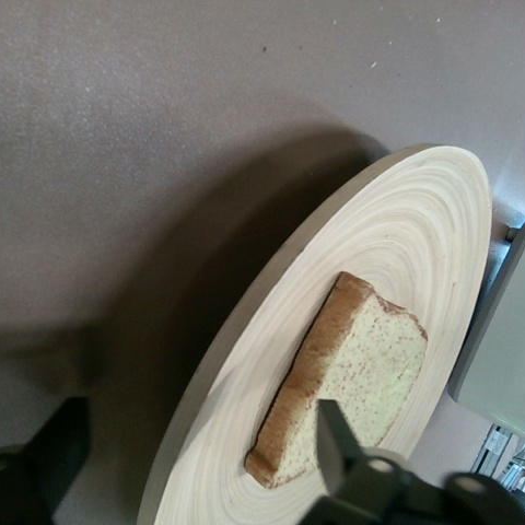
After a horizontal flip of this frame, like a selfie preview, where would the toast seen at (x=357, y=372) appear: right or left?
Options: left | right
left
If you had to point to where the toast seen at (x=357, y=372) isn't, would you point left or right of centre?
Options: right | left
left
